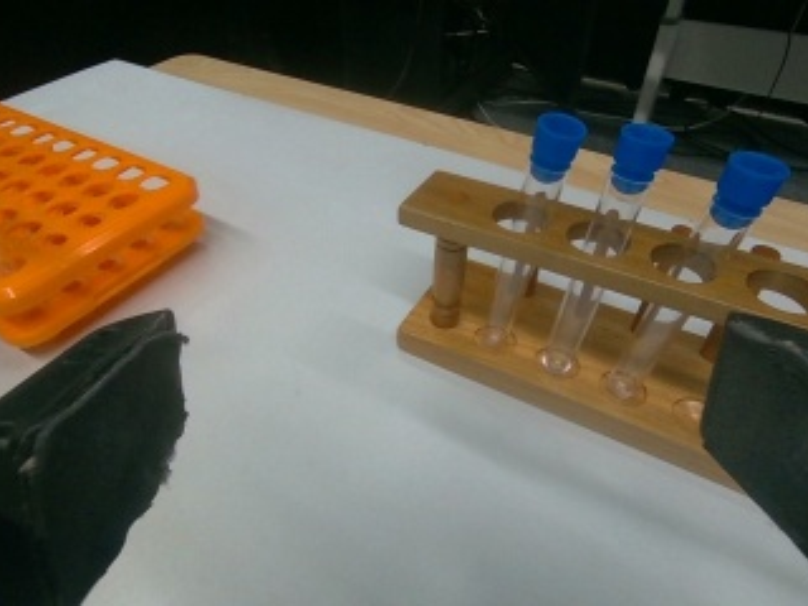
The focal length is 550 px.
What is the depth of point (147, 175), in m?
0.319
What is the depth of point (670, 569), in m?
0.196
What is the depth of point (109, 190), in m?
0.315
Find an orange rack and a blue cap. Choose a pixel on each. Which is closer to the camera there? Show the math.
Orange rack: at (89, 215), depth ~ 29.1 cm
Blue cap: at (756, 172), depth ~ 15.6 cm
Compare the depths: 15.6 < 29.1
Answer: blue cap
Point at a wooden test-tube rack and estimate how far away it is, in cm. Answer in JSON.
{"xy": [455, 208], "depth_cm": 21.7}
